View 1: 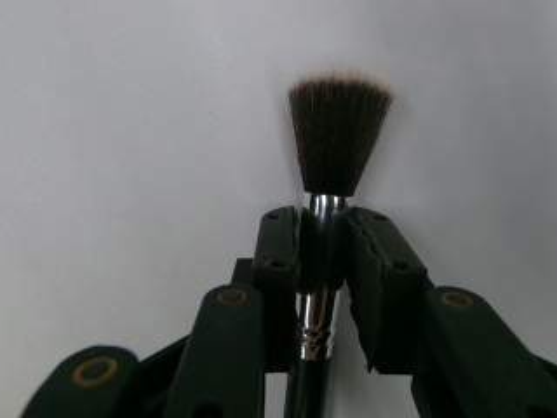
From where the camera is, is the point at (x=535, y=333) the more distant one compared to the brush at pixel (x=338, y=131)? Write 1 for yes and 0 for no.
1
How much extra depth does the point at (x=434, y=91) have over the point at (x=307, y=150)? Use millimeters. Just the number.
24
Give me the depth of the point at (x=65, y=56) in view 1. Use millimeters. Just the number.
109
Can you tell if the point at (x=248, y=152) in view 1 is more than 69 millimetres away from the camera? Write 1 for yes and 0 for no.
1
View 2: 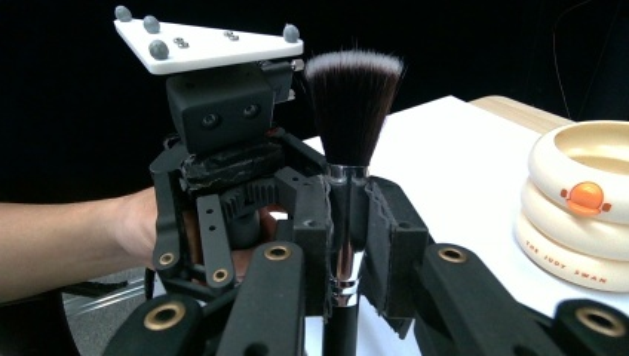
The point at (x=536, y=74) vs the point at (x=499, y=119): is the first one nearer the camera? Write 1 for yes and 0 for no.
0
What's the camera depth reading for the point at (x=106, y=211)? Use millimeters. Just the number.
246
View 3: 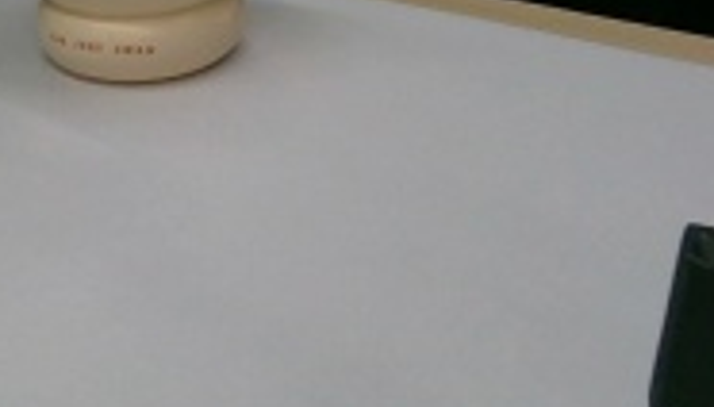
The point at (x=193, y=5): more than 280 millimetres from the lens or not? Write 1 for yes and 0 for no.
1
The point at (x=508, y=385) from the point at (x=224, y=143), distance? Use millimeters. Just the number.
154
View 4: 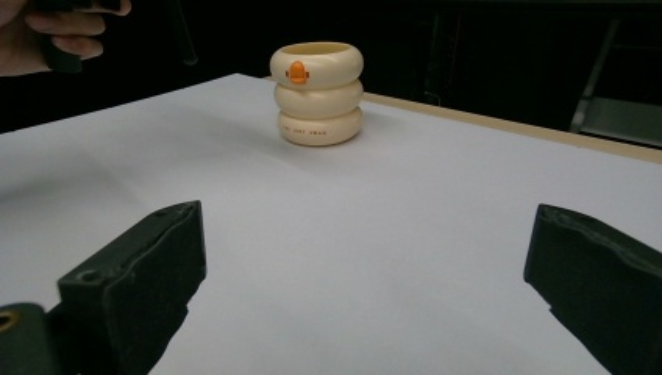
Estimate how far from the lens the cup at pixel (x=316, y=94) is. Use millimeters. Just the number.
353
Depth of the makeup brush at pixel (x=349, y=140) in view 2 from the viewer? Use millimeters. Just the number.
80
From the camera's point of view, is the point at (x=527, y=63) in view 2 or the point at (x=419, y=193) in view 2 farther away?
point at (x=527, y=63) in view 2
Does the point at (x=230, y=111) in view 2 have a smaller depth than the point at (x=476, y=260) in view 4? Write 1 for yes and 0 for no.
1
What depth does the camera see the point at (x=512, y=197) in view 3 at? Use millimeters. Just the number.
315
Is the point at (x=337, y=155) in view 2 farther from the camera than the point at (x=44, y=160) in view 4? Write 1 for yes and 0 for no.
0
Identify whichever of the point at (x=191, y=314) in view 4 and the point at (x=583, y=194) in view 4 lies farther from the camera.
point at (x=583, y=194) in view 4
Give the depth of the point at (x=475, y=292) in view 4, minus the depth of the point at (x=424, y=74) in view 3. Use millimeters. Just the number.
-194
